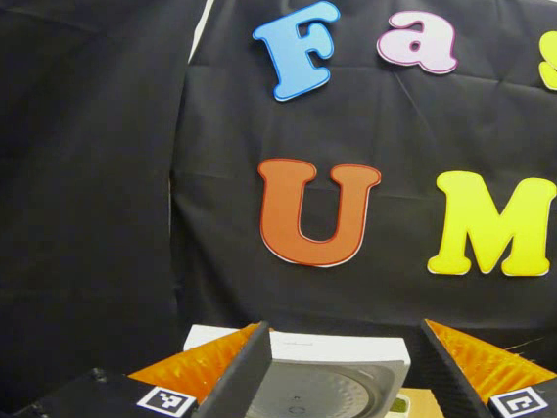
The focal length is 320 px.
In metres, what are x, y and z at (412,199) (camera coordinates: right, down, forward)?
(0.328, -0.025, 0.718)

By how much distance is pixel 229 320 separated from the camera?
861 mm

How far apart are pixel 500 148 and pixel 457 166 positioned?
5.26 inches

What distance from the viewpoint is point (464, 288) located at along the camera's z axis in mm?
660

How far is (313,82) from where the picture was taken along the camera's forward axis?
30.76 inches

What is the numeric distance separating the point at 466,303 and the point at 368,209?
0.380m

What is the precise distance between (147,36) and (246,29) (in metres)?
0.324

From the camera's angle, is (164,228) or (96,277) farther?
(164,228)

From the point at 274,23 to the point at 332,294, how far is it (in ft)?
2.932

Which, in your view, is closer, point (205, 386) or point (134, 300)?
point (205, 386)

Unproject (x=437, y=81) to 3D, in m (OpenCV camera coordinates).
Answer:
(0.399, -0.380, 0.675)

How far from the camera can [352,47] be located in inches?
29.44

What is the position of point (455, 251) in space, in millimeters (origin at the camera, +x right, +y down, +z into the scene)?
(426, 125, 670)

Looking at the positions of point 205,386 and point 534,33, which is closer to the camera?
point 205,386

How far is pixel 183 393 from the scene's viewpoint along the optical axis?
89 mm

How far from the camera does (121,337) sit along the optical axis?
696 mm

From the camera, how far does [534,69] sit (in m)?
0.570

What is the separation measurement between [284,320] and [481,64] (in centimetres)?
96.2

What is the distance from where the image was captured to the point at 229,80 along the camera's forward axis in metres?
0.845

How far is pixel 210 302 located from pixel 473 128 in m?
0.903

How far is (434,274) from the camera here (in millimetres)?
688
